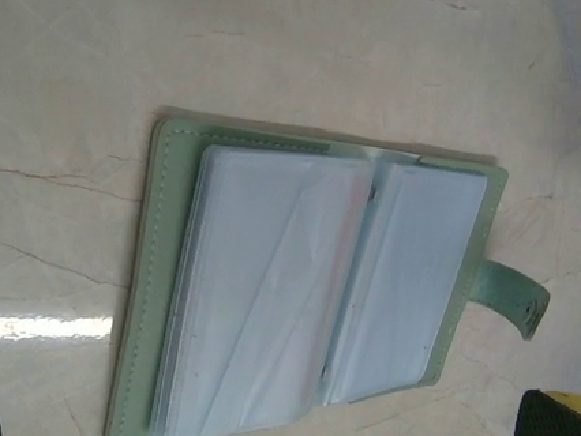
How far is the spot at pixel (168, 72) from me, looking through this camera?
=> 13.5 centimetres.
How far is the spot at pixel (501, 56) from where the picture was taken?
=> 21.3 centimetres.
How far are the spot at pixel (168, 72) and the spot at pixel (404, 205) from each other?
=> 9.9 centimetres.
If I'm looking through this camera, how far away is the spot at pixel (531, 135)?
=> 24.3 centimetres.
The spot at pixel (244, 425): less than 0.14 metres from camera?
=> No.
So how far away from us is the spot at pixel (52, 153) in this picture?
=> 12.5 centimetres.
